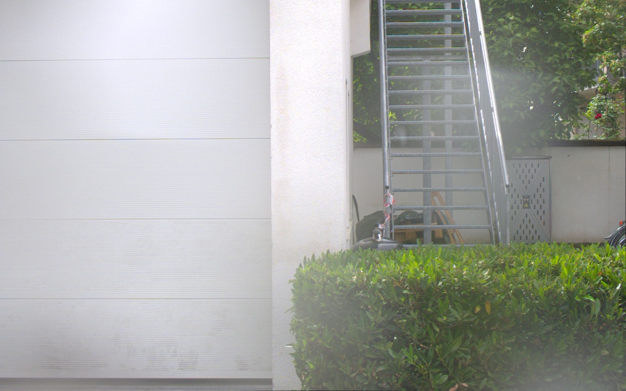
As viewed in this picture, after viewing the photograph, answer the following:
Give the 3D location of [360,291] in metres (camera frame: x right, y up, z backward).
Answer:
(0.26, -0.52, -5.77)

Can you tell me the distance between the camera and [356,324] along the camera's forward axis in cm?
585

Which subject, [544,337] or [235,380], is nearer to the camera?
[544,337]

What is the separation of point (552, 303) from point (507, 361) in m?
0.37

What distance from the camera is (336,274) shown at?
6238 mm

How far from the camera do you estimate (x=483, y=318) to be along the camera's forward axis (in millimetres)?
5741

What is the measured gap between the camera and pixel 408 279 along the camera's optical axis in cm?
593

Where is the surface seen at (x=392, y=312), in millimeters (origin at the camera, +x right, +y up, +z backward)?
(423, -623, -5794)

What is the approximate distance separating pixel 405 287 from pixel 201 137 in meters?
3.17

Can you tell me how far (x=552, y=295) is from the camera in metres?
5.81

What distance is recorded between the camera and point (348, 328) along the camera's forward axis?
5860mm

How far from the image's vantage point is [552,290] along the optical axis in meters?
5.86

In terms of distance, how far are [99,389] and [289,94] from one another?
278 centimetres

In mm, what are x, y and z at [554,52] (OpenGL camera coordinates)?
(4070, 2315, -18680)

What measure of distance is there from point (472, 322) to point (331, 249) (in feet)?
7.09

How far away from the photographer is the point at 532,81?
18265 mm

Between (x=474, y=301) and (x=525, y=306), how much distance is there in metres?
0.28

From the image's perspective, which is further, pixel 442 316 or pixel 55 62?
pixel 55 62

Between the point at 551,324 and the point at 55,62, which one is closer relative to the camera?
the point at 551,324

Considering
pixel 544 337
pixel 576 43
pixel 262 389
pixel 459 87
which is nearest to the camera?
pixel 544 337

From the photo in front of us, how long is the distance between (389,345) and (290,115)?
2.43m

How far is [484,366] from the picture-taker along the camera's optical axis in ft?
18.9

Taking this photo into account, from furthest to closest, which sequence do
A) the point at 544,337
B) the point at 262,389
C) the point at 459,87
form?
the point at 459,87 > the point at 262,389 > the point at 544,337
